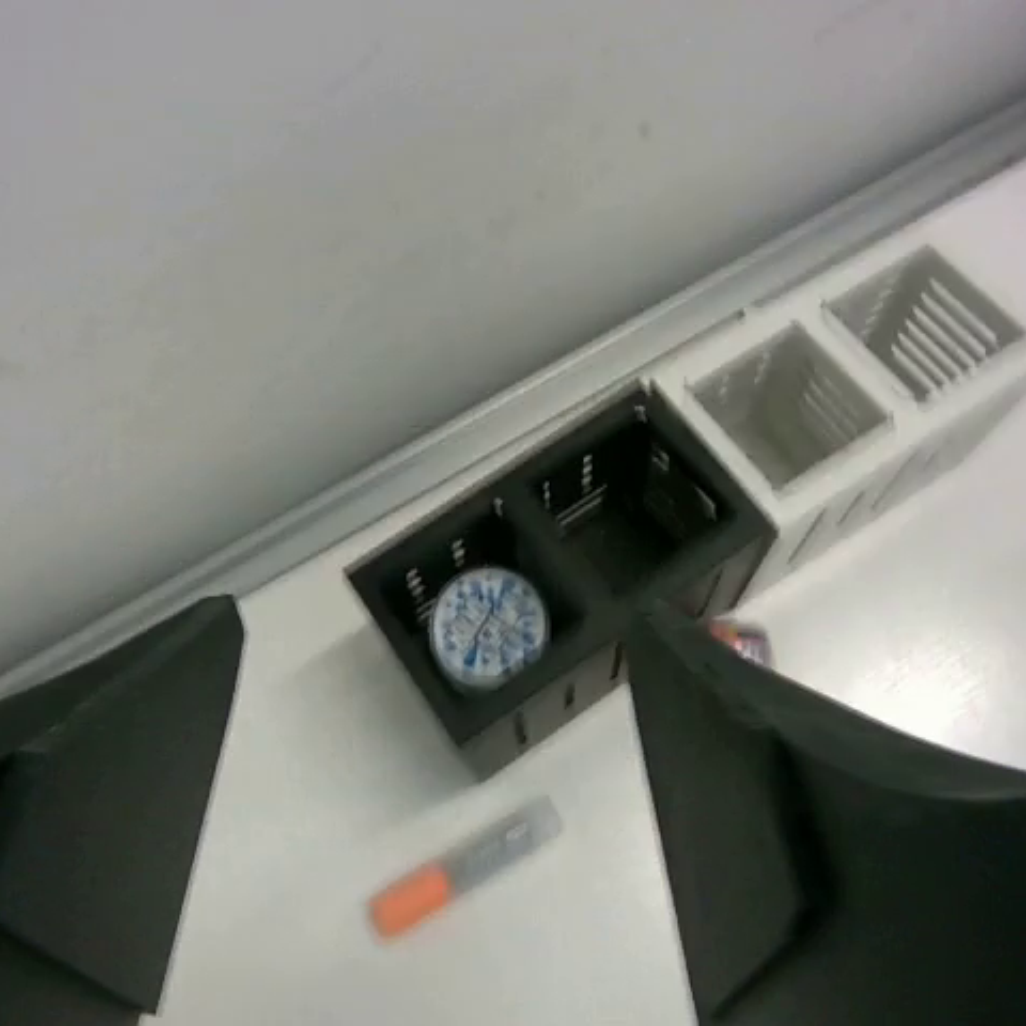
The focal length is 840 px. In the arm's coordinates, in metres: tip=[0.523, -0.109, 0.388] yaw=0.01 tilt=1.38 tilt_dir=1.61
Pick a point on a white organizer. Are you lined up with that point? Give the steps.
White organizer: at (856, 385)
Going straight down, the gripper lands at: (546, 865)
Gap right in the image: about 0.181 m
Gap up in the image: about 0.213 m
Image right, in the arm's axes = (cos(yaw), sin(yaw)) = (cos(0.01), sin(0.01)) = (1.000, 0.010)
Image up, in the arm's axes = (-sin(yaw), cos(yaw)) = (-0.010, 1.000)
Move = gap right * image right + gap up * image up = 0.181 * (1.000, 0.010) + 0.213 * (-0.010, 1.000) = (0.179, 0.215) m
Target = tip + move = (0.523, -0.109) + (0.179, 0.215) = (0.702, 0.106) m
Distance to move = sqrt(0.179^2 + 0.215^2) = 0.280 m
Lined up (within 0.02 m)? 0.280 >= 0.02, so no
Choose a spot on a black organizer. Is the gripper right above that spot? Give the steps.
Black organizer: at (618, 514)
Going straight down, the gripper lands at: (546, 865)
Gap right in the image: about 0.059 m
Gap up in the image: about 0.204 m
Image right, in the arm's axes = (cos(yaw), sin(yaw)) = (cos(0.01), sin(0.01)) = (1.000, 0.010)
Image up, in the arm's axes = (-sin(yaw), cos(yaw)) = (-0.010, 1.000)
Move = gap right * image right + gap up * image up = 0.059 * (1.000, 0.010) + 0.204 * (-0.010, 1.000) = (0.057, 0.205) m
Target = tip + move = (0.523, -0.109) + (0.057, 0.205) = (0.580, 0.096) m
Distance to move = sqrt(0.057^2 + 0.205^2) = 0.213 m
Lined up (within 0.02 m)? 0.213 >= 0.02, so no
